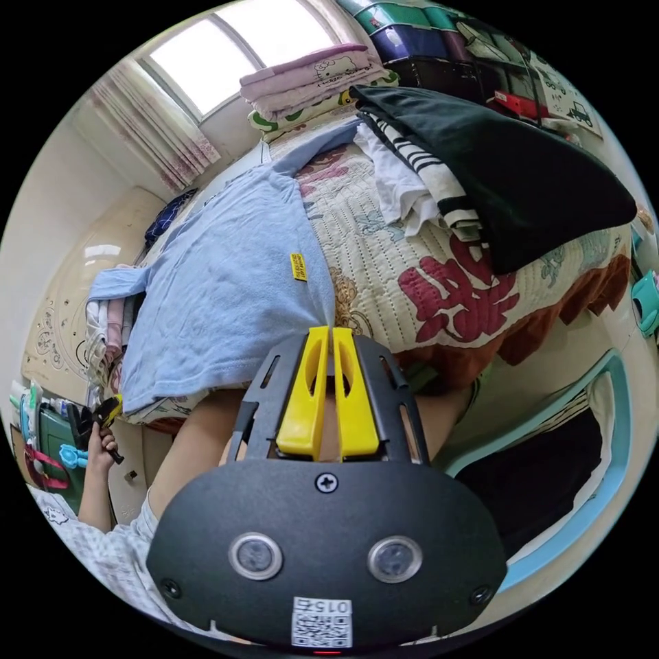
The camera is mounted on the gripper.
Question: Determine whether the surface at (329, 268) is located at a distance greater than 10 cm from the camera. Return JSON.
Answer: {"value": true}

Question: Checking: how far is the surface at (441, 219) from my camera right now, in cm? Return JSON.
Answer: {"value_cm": 17.7}

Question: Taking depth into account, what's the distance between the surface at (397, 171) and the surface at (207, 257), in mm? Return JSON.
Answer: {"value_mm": 384}

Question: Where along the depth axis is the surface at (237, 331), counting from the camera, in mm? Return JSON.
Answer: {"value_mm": 215}

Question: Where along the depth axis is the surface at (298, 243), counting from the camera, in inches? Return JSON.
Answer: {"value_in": 10.2}

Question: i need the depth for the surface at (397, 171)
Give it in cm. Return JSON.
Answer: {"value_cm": 20.5}

